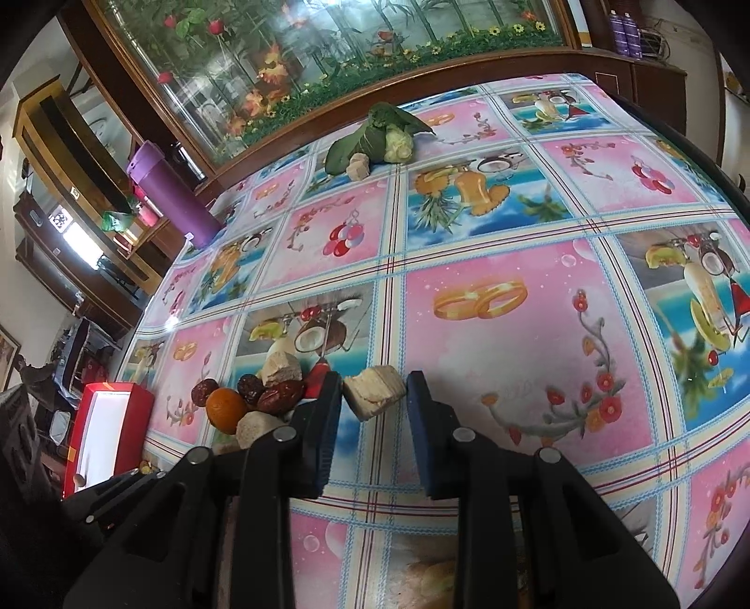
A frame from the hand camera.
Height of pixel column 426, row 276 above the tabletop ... 0.0 cm
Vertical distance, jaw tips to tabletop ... 1.8 cm
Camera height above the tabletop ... 13.2 cm
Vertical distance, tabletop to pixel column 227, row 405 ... 2.3 cm
